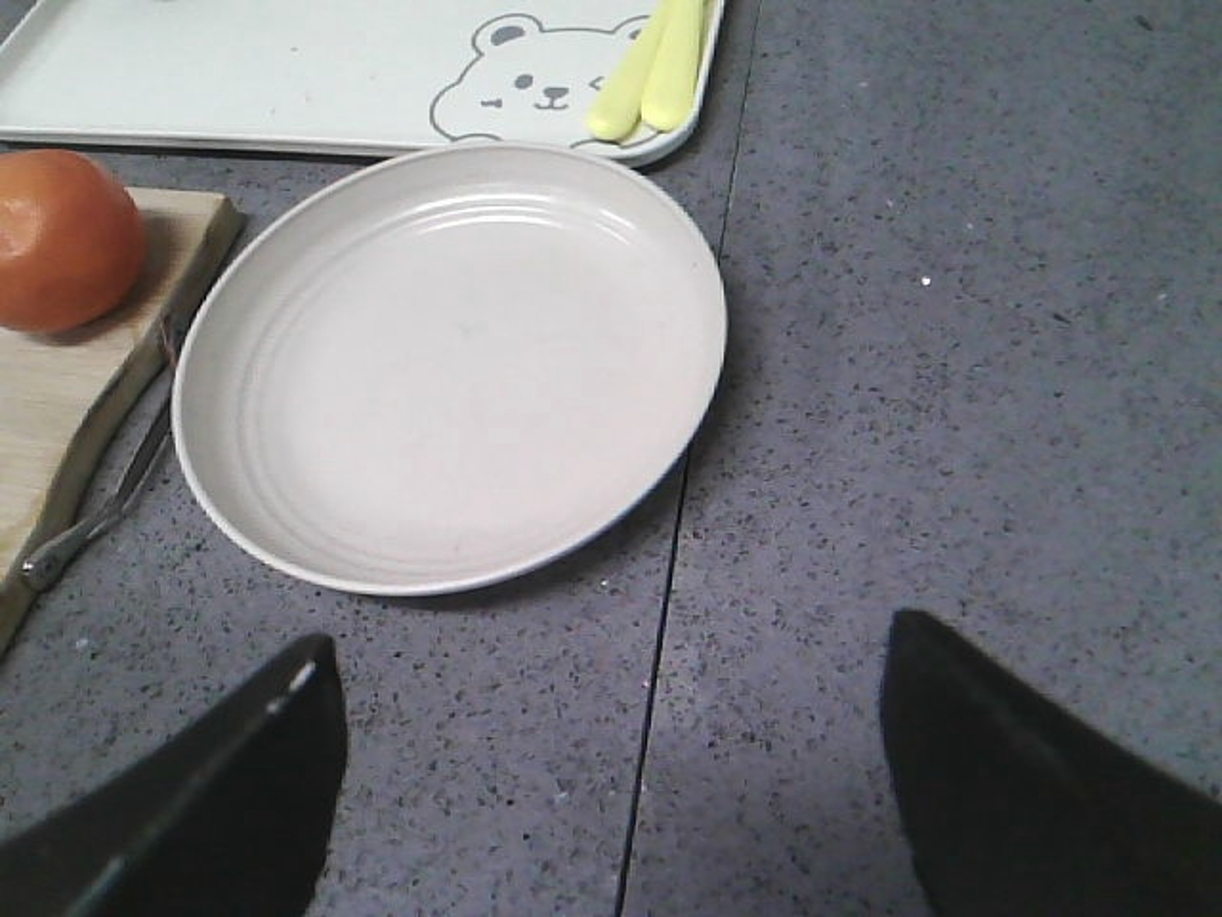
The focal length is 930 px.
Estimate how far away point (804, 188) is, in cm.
37.4
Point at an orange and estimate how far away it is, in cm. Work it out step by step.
Location: (63, 239)
Edges: (74, 153), (74, 329)
Size in the image = 329 - 153 = 176 px
Physical size ≈ 6.6 cm
Depth = focal length * physical size / size in the image = 930 * 6.6 / 176 = 34.9 cm
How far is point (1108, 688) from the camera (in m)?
0.25
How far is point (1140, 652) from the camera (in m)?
0.26
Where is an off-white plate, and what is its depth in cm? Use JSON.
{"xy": [451, 363], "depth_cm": 34.9}
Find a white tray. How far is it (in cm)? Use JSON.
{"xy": [249, 73], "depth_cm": 46.8}
